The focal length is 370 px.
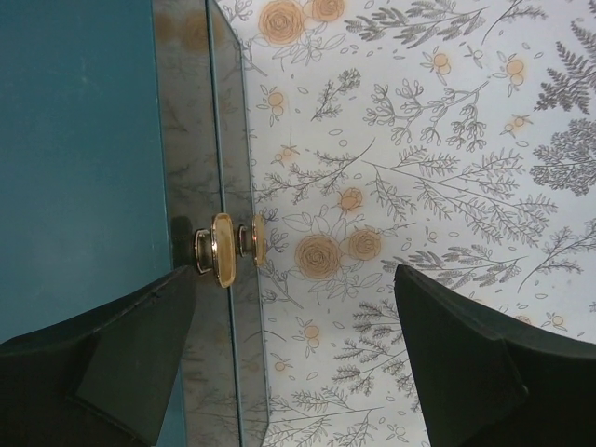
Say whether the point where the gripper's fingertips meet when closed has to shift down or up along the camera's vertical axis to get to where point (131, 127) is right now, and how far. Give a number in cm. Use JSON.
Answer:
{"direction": "up", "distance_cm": 6.3}

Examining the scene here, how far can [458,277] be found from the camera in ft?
0.98

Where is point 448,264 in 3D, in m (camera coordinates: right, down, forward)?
(0.123, 0.030, 0.300)

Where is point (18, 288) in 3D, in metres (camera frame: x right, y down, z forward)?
(-0.132, 0.029, 0.170)

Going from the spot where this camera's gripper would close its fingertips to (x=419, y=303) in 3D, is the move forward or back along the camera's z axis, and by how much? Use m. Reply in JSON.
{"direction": "back", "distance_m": 0.029}

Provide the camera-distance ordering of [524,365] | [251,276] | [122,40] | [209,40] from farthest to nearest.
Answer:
[251,276] > [209,40] > [122,40] > [524,365]

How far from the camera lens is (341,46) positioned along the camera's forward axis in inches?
11.94

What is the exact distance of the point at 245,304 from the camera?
268 millimetres

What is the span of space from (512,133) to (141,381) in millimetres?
310

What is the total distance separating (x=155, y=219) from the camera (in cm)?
16.0

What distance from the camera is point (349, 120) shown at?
1.000 feet

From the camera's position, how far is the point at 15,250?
0.557 feet

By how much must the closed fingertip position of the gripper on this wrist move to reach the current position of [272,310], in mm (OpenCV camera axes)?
(-21, 53, 170)

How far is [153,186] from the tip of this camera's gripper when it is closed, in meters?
0.07

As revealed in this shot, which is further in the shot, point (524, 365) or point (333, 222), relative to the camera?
point (333, 222)

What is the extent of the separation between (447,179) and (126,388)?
0.28 meters

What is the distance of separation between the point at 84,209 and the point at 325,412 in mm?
258

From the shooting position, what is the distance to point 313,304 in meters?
0.32

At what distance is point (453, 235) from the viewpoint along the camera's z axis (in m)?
0.30

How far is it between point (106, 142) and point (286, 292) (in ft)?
0.65

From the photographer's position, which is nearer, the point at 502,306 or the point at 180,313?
the point at 180,313

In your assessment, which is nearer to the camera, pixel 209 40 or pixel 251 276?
pixel 209 40

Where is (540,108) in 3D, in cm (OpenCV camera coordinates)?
(19.2, -9.4, 28.6)

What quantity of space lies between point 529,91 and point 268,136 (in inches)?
8.37

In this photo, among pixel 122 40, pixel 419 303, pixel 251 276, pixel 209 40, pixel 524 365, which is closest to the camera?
pixel 524 365

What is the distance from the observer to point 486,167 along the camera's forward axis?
0.962 feet

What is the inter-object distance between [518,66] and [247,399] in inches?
12.90
